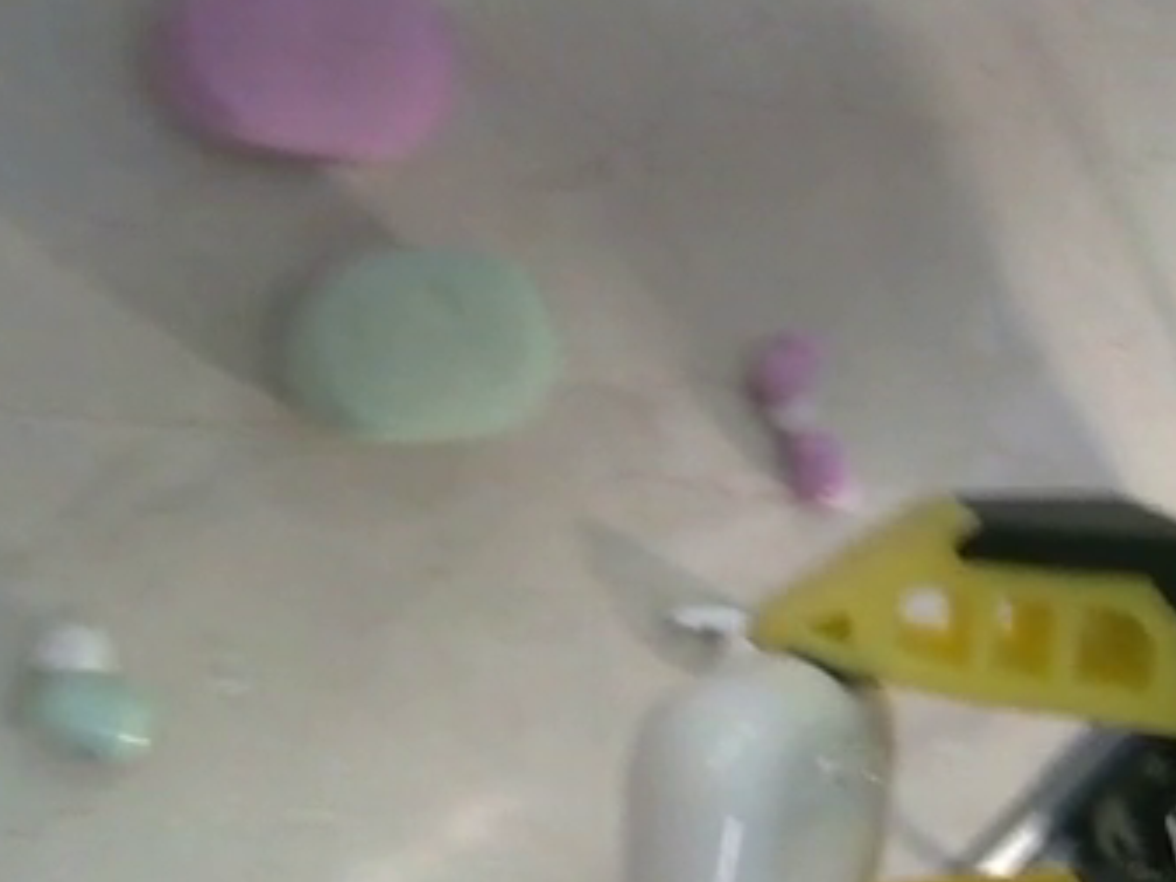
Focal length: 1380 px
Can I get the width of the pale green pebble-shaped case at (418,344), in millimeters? 40 mm.
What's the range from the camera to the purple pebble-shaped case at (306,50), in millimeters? 277 mm.
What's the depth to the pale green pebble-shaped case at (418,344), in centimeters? 28.8 cm.
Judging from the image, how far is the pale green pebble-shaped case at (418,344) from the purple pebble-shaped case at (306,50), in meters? 0.063 m.
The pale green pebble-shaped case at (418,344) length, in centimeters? 6.0 cm.
